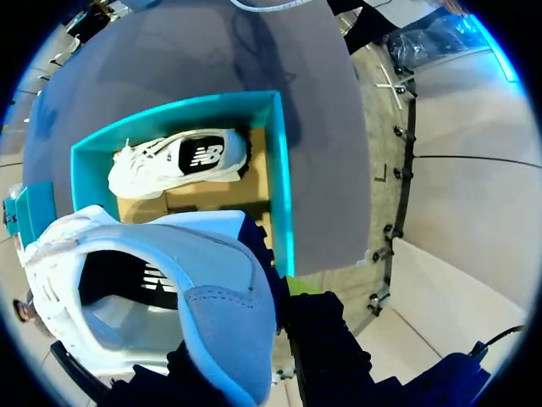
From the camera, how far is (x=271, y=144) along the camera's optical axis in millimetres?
258

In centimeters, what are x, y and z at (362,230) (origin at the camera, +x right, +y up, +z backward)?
(22.4, -5.4, -39.1)

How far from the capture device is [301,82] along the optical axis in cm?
31.4

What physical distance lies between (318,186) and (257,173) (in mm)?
126

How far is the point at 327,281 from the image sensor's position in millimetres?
1331

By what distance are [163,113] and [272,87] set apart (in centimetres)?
23.0

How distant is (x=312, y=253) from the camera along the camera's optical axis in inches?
15.12

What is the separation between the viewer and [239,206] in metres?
0.341

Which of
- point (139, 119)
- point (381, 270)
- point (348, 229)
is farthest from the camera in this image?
point (381, 270)

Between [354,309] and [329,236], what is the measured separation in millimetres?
1611

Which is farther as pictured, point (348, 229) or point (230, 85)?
point (348, 229)

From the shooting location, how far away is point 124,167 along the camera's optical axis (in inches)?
8.87

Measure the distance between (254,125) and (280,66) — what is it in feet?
0.539

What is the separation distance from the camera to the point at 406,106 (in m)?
1.128

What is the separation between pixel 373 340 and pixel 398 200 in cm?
140.9

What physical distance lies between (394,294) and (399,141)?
1.398 meters

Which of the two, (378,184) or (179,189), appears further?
(378,184)

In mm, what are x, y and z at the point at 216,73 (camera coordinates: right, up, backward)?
(-113, 286, -290)

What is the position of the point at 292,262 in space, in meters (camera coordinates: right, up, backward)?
(0.030, -0.072, -0.227)

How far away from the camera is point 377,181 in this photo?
122.1 cm

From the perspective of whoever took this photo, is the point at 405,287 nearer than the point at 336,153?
No

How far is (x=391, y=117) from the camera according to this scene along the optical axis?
44.66 inches

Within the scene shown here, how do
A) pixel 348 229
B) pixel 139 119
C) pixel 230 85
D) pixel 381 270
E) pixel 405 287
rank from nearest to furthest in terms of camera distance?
pixel 139 119 → pixel 230 85 → pixel 348 229 → pixel 405 287 → pixel 381 270
